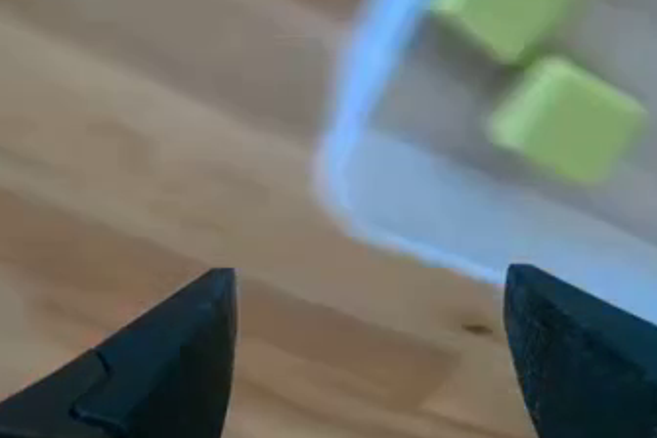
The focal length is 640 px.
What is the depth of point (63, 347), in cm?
25.5
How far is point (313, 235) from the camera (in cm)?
24.0
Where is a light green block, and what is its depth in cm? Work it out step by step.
Location: (564, 120)
Edge pixels: (540, 168), (593, 76)
Apparent size = sqrt((593 - 540)^2 + (168 - 76)^2) = 106 px
Physical size ≈ 3.2 cm
Distance from the camera = focal length * physical size / apparent size = 640 * 3.2 / 106 = 19.3 cm
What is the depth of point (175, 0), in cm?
20.0
